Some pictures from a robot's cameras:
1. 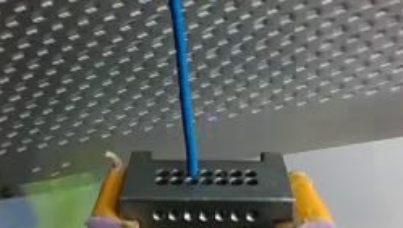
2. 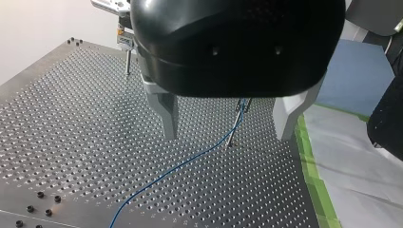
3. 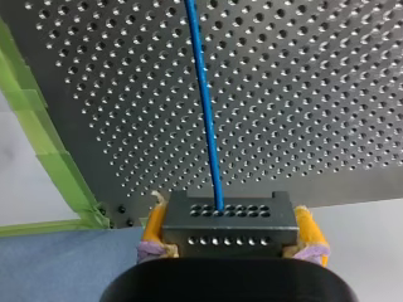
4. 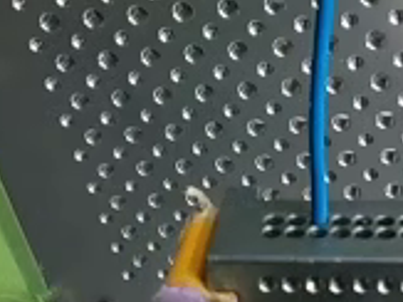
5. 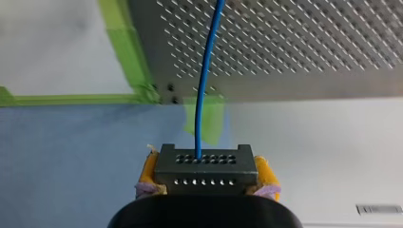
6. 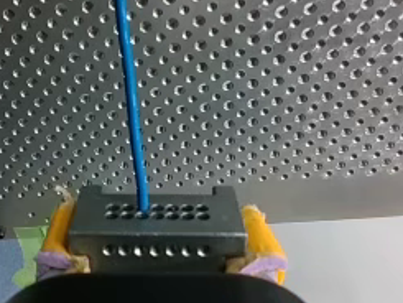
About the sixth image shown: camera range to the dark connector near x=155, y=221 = 116 mm
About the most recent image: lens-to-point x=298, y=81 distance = 412 mm
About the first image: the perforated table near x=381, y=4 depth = 367 mm
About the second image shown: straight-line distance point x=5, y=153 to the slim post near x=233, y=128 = 495 mm
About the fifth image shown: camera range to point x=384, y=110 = 538 mm
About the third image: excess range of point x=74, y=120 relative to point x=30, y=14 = 77 mm
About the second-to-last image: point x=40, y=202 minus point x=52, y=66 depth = 230 mm
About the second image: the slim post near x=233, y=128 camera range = 742 mm
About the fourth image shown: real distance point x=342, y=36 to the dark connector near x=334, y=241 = 204 mm
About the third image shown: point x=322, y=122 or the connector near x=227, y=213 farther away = Point x=322, y=122
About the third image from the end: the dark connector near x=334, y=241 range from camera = 115 mm
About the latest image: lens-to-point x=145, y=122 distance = 433 mm
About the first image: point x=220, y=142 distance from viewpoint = 463 mm
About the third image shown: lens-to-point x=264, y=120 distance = 435 mm
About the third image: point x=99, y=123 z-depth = 455 mm
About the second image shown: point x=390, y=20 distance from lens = 1322 mm
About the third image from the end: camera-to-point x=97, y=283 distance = 431 mm
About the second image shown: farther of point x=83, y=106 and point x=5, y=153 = Point x=83, y=106
